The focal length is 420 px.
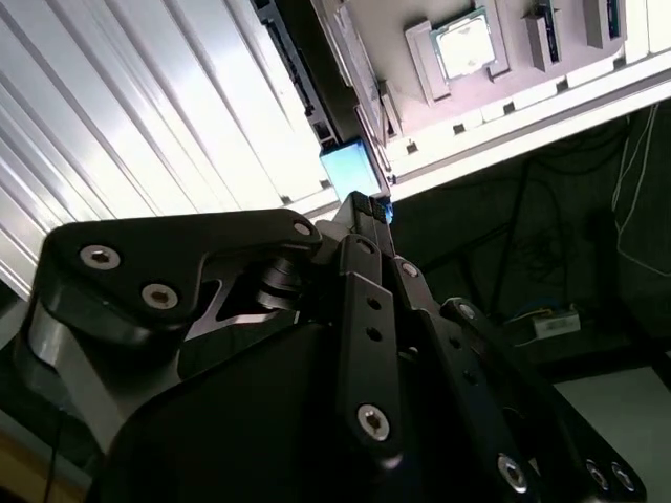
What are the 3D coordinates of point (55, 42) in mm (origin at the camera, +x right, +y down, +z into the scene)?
(-214, -159, 314)

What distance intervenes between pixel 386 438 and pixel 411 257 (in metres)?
1.338

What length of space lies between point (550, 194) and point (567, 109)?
1.036 metres

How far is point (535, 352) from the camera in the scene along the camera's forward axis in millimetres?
1590

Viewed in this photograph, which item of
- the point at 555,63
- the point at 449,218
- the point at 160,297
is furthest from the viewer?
the point at 449,218

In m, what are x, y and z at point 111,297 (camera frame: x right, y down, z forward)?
(-0.036, 0.008, 0.067)

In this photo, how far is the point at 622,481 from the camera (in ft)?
0.268

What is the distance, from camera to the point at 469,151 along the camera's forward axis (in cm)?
34.2

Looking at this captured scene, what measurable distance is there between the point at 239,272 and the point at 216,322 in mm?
13

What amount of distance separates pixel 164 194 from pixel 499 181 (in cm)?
106.8

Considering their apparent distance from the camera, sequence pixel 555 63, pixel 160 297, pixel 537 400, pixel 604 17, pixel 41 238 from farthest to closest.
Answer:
pixel 41 238 → pixel 555 63 → pixel 604 17 → pixel 537 400 → pixel 160 297

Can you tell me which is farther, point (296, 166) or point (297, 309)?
point (296, 166)

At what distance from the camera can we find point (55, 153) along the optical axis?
365 mm

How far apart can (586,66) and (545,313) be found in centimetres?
135.8

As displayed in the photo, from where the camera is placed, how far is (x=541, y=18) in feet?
0.849

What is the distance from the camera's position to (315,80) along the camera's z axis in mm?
172

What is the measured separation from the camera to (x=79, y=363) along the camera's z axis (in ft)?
0.227

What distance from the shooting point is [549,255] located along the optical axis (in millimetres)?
1351

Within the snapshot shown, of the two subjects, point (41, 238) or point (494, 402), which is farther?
point (41, 238)

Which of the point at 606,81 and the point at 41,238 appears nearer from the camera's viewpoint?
the point at 606,81

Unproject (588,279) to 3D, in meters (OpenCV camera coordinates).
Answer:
(0.864, 0.102, 1.396)

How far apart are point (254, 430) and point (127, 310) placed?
2.8 cm

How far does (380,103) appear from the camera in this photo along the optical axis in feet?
0.860
